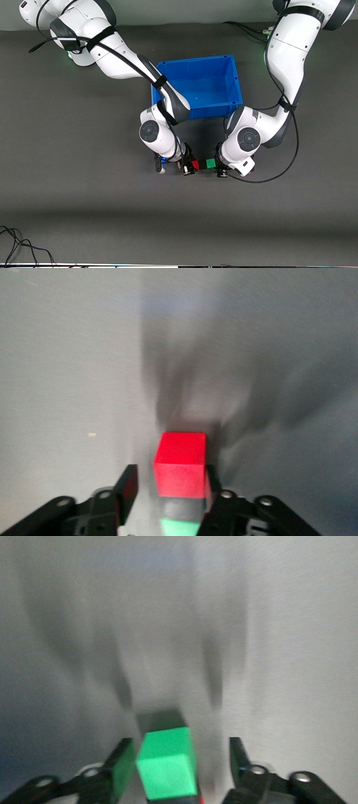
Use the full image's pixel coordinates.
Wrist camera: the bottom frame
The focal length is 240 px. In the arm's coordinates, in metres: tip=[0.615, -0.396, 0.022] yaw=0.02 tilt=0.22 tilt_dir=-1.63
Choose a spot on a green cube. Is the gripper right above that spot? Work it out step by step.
Green cube: pixel (164, 764)
Going straight down, the gripper lands at: (181, 758)
Error right in the picture ≈ -0.008 m
Error up in the picture ≈ 0.011 m (measured in the arm's xy plane; from this camera angle, the point appears below the landing spot)
Picture right, in the arm's axes = (cos(yaw), sin(yaw)) = (cos(0.02), sin(0.02)) = (1.000, 0.020)
Picture up, in the arm's axes = (-sin(yaw), cos(yaw)) = (-0.020, 1.000)
Move = error right × picture right + error up × picture up = -0.008 × (1.000, 0.020) + 0.011 × (-0.020, 1.000) = (-0.008, 0.011) m
Target = tip + move = (0.615, -0.396) + (-0.008, 0.011) = (0.607, -0.385) m
Length of the move = √((-0.008)² + 0.011²) = 0.014 m
Lined up (within 0.02 m)? 0.014 < 0.02, so yes
